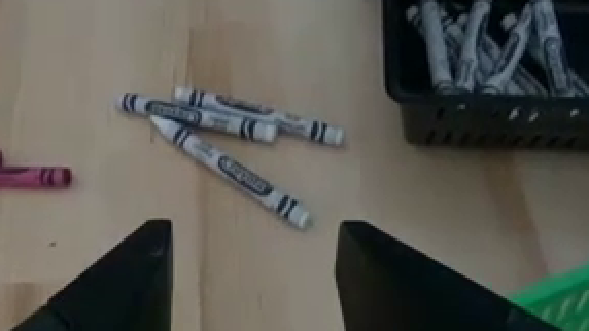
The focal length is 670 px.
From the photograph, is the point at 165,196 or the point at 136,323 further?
the point at 165,196

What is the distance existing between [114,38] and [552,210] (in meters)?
0.23

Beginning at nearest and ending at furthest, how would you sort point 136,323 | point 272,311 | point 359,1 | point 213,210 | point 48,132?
point 136,323 → point 272,311 → point 213,210 → point 48,132 → point 359,1

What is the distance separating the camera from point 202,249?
282 millimetres

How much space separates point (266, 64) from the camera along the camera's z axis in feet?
1.09

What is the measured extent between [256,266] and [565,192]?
5.18 inches

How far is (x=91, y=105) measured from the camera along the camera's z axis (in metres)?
0.32

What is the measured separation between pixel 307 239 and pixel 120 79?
12.8 centimetres

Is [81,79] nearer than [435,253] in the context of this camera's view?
No

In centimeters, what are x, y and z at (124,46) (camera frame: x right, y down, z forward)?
(-9.0, -6.3, 34.1)

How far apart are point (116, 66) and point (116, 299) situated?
10.96 inches

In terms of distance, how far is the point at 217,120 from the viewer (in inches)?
12.14

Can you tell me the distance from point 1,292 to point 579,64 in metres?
0.28

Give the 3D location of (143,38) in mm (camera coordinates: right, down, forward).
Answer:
(-81, -68, 344)

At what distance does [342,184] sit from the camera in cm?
29.8

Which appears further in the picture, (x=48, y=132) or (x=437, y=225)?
(x=48, y=132)

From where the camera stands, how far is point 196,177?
0.986 ft

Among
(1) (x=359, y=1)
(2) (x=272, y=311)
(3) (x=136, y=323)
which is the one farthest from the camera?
(1) (x=359, y=1)

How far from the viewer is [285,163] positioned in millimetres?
304

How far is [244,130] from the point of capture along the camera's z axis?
30.7 centimetres

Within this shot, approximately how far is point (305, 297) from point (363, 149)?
74mm

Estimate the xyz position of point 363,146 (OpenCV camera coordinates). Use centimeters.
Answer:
(3.0, -0.9, 30.7)

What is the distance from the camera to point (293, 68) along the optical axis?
33.1 centimetres
